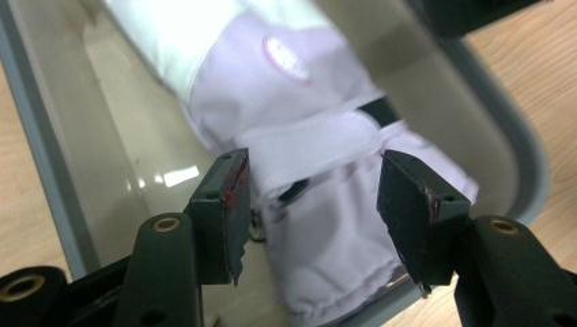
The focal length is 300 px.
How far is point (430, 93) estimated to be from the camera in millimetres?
174

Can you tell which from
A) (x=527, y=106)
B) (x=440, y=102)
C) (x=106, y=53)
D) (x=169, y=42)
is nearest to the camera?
(x=169, y=42)

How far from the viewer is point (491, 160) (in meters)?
0.150

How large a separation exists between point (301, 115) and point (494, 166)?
10.2cm

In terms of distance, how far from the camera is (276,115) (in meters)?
0.132

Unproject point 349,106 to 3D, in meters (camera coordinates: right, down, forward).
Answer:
(0.029, -0.028, 0.144)

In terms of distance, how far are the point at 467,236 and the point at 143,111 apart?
206 millimetres

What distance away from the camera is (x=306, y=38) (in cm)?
16.8

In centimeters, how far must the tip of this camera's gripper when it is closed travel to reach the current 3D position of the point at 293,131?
2.4

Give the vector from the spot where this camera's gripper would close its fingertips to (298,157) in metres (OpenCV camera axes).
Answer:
(-0.006, -0.010, 0.003)

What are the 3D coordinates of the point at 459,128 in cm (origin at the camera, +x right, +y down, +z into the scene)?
(9.5, -2.0, 16.5)

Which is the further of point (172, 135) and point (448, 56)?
point (172, 135)

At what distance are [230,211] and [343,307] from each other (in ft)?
0.227

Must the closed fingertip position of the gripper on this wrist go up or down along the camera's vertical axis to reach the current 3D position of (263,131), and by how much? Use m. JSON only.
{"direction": "up", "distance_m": 0.020}

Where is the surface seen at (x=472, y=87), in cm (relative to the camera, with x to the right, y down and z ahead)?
(9.5, -3.9, 15.2)

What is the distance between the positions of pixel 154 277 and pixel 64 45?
0.612 feet

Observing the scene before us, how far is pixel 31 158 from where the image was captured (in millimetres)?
177

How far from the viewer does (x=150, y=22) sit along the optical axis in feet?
0.461

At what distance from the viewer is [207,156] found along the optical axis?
201mm

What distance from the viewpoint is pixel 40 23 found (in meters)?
0.153

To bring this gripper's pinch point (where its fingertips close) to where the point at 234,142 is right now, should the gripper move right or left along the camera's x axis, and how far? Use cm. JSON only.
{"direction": "left", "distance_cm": 3.2}

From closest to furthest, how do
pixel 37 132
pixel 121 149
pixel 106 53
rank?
pixel 37 132, pixel 121 149, pixel 106 53

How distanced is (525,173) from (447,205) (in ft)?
0.343

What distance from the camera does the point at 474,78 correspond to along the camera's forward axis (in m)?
0.150

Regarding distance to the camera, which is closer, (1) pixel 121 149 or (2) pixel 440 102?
(2) pixel 440 102

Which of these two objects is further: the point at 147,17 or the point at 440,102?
the point at 440,102

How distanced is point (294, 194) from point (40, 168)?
0.092 meters
